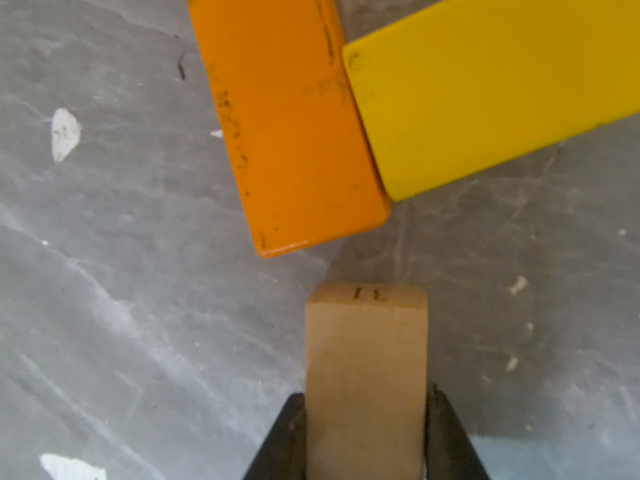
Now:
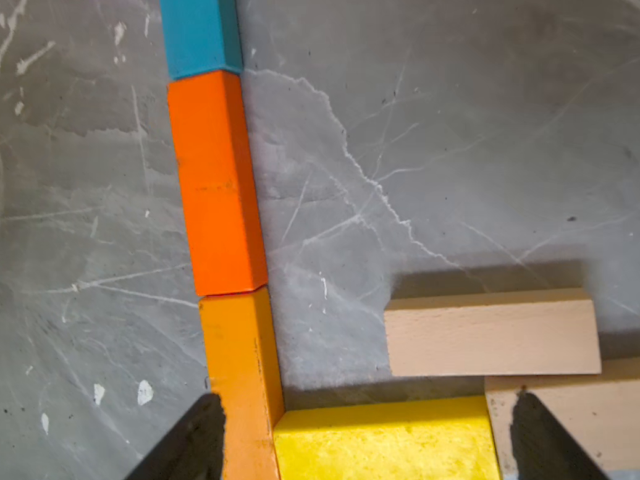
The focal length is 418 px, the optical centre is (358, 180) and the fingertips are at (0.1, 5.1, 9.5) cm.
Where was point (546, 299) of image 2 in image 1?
out of view
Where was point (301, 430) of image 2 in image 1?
[412, 15]
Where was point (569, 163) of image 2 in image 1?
out of view
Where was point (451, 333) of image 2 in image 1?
out of view
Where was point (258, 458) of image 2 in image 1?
[318, 123]
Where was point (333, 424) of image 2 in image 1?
out of view
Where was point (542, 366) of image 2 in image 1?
out of view
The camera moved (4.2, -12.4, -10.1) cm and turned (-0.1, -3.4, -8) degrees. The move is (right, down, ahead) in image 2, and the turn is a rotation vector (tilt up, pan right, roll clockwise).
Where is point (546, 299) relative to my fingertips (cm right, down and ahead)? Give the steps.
In image 1: out of view, so can't triangulate
Depth by eye ≈ 15.3 cm
Right of the camera ≈ 6.9 cm
Down from the camera ≈ 4.1 cm
From the fingertips = (right, down, depth) − fingertips = (6.9, 4.1, 15.3) − (0.1, 5.1, 9.5) = (6.8, -1.0, 5.8) cm
Is that point where the fingertips would close? no
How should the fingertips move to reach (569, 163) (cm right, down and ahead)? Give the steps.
In image 1: out of view, so can't triangulate
Depth by eye ≈ 15.9 cm
Right of the camera = (x − centre x) × depth ÷ focal length = (569 − 358) × 15.9 ÷ 418 = 8.0 cm
Down from the camera = (y − centre y) × depth ÷ focal length = (163 − 180) × 15.9 ÷ 418 = -0.6 cm
From the fingertips = (right, down, depth) − fingertips = (8.0, -0.6, 15.9) − (0.1, 5.1, 9.5) = (7.9, -5.7, 6.4) cm
Is that point where the fingertips would close? no
